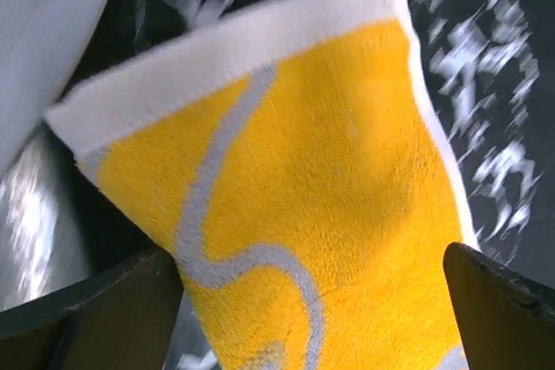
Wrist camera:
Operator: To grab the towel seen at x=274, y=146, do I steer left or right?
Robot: That's left.
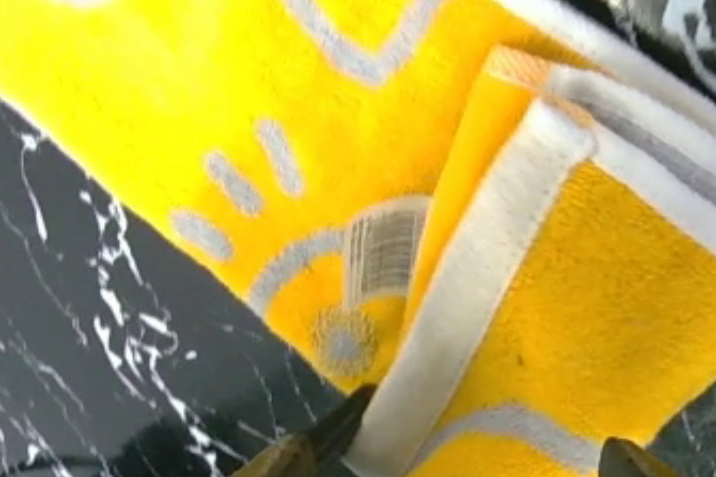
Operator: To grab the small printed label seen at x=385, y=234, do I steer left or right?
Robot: That's left.
